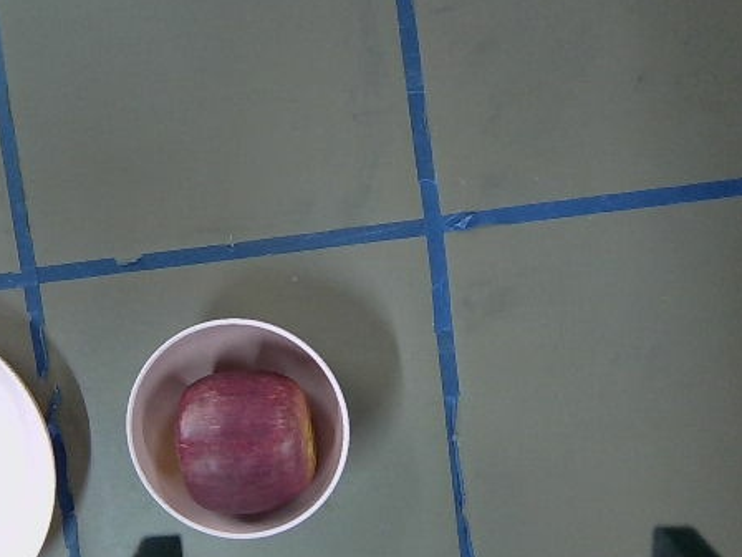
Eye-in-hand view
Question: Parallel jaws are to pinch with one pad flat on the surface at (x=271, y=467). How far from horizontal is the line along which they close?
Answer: 73°

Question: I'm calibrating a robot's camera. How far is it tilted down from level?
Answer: 82°

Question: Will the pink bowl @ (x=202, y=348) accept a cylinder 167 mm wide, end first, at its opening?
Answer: No

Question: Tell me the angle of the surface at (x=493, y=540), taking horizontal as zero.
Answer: 0°

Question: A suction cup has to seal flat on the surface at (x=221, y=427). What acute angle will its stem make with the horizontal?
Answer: 78°

